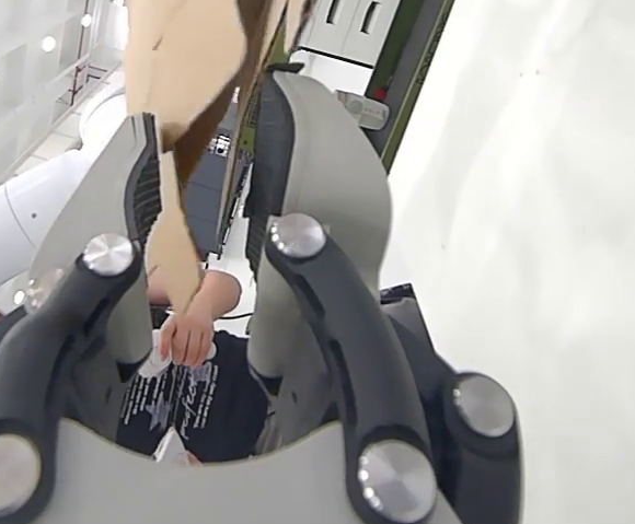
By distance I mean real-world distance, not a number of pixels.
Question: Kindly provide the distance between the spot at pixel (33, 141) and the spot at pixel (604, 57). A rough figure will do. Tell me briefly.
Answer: Around 6.93 m.

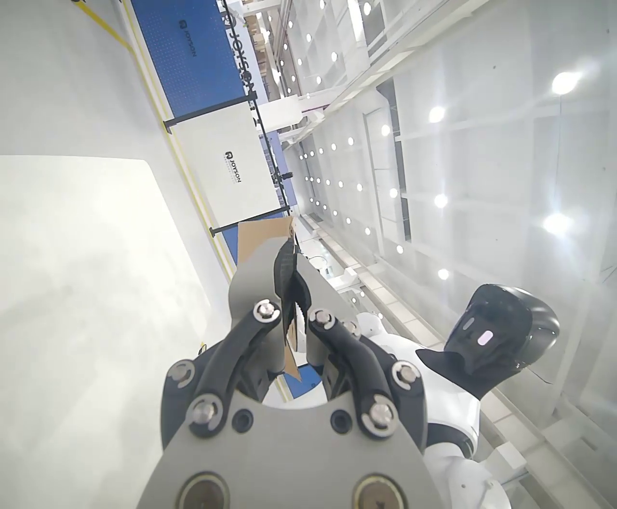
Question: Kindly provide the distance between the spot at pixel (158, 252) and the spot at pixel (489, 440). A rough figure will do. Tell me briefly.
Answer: Around 6.44 m.

